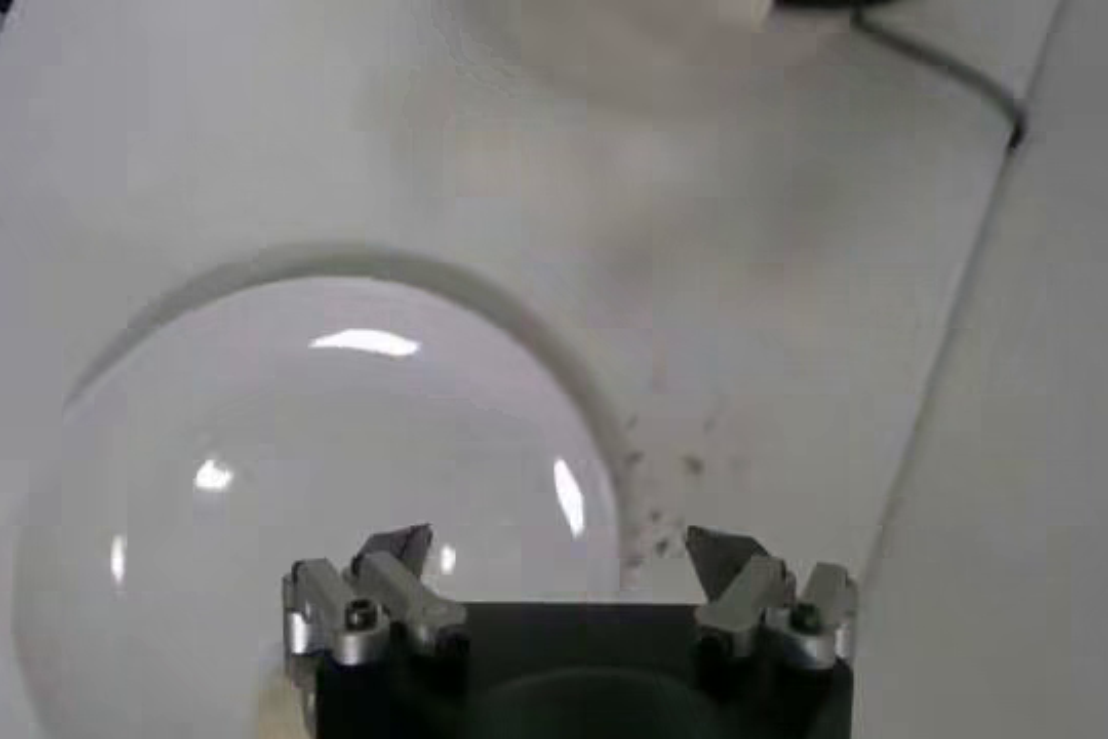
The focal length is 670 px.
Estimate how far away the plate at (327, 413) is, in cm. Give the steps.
Real size ≈ 31.3 cm
Edges: (15, 617), (561, 385)
Apparent size = √((561 − 15)² + (617 − 385)²) = 593 px
Distance from the camera = focal length × real size / apparent size = 670 × 31.3 / 593 = 35.4 cm
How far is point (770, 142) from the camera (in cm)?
43.7
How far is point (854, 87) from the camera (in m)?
0.450
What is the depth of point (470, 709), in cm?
12.4
